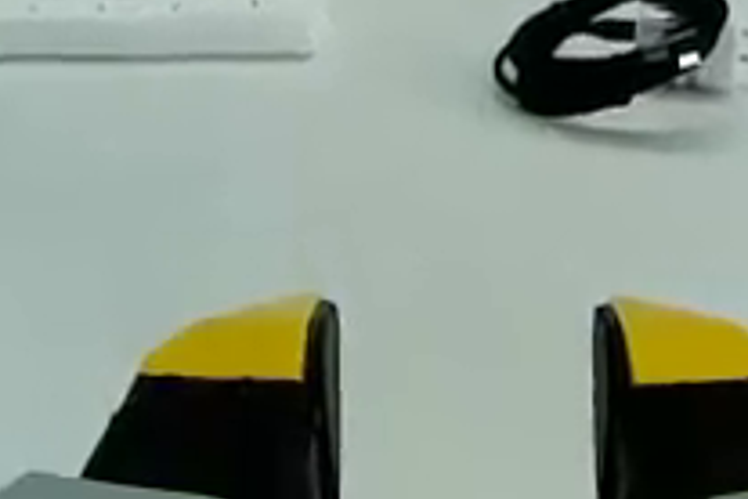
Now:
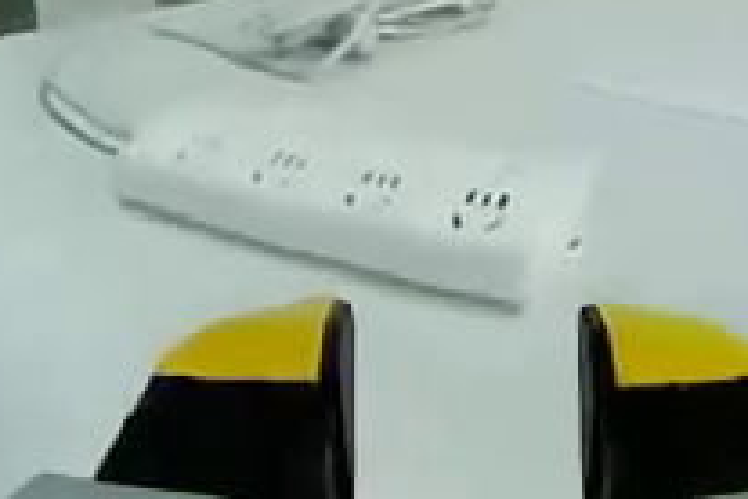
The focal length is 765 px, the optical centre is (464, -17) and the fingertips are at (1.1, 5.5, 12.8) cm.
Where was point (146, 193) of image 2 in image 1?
[10, 45]
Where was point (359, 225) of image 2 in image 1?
[190, 21]
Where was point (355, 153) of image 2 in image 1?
out of view
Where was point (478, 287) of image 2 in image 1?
[283, 47]
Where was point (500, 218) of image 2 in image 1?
[288, 1]
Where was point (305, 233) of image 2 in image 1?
[151, 38]
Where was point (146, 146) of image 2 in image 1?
out of view
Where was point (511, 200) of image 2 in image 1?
out of view
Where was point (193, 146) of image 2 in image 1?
[39, 1]
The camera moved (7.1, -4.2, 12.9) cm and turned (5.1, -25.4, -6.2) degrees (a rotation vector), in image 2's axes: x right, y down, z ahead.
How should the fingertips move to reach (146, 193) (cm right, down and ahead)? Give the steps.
Same point in image 1: (10, 45)
Lens distortion: too large to triangulate
Depth: about 31.9 cm
Right of the camera: about -14.6 cm
Down from the camera: about 9.6 cm
Offset = (right, down, depth) - fingertips = (-14.6, 9.6, 31.9) - (1.1, 5.5, 12.8) = (-15.7, 4.1, 19.1) cm
Between the fingers? no
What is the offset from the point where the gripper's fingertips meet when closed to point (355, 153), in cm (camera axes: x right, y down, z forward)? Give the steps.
Same point in image 1: out of view, so can't triangulate
Depth: about 32.0 cm
Right of the camera: about -4.7 cm
Down from the camera: about 7.3 cm
Offset = (right, down, depth) - fingertips = (-4.7, 7.3, 32.0) - (1.1, 5.5, 12.8) = (-5.8, 1.8, 19.2) cm
Between the fingers? no
